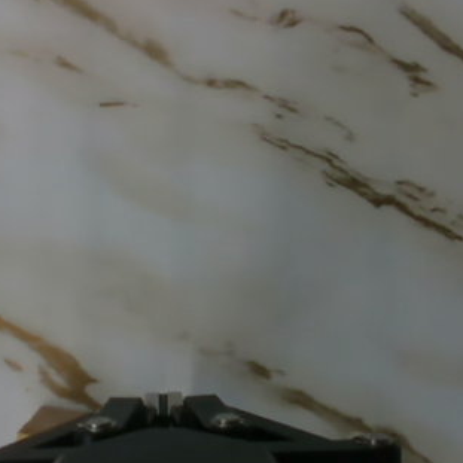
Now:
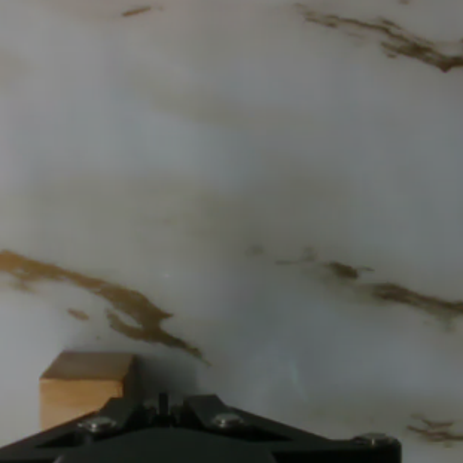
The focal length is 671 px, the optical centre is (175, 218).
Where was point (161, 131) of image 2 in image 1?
[117, 214]
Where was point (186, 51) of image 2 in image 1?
[151, 148]
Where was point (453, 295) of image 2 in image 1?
[357, 410]
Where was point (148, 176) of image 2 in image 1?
[99, 251]
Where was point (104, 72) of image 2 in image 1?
[77, 153]
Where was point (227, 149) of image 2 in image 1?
[173, 240]
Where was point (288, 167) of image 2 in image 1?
[225, 266]
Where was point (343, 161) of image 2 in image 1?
[275, 269]
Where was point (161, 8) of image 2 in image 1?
[135, 107]
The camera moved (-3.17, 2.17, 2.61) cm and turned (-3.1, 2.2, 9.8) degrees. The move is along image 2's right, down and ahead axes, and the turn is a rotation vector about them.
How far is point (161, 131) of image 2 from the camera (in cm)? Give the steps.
Same point in image 1: (117, 214)
Lens distortion: small
Corrected for the turn = (117, 214) rotated by (3.1, -2.2, -9.8) degrees = (88, 190)
Parallax in x = 88 − 161 = -73 px
Pixels from centre = 88 − 175 = -87 px
Depth = (focal length × move right − pixels from centre × move ahead) / parallax = (671 × (-3.17) − (-87) × 2.61) / (-73) = (-2127.07 − (-227.07)) / (-73) = -1900 / (-73) = 26.0 cm
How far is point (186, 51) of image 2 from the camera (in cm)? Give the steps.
Same point in image 1: (151, 148)
Lens distortion: small
Corrected for the turn = (151, 148) rotated by (3.1, -2.2, -9.8) degrees = (110, 118)
Parallax in x = 110 − 186 = -76 px
Pixels from centre = 110 − 175 = -65 px
Depth = (focal length × move right − pixels from centre × move ahead) / parallax = (671 × (-3.17) − (-65) × 2.61) / (-76) = (-2127.07 − (-169.65)) / (-76) = -1957.42 / (-76) = 25.8 cm
